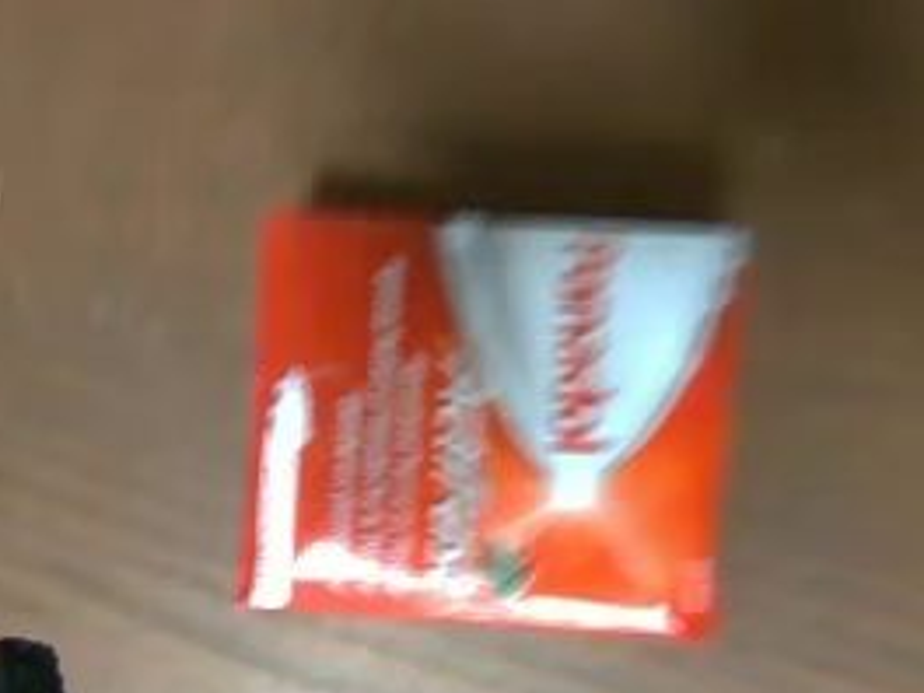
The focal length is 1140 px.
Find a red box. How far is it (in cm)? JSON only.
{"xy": [491, 348], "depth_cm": 19.6}
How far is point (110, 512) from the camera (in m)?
0.228
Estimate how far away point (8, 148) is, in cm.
23.5
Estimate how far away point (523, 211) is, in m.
0.233
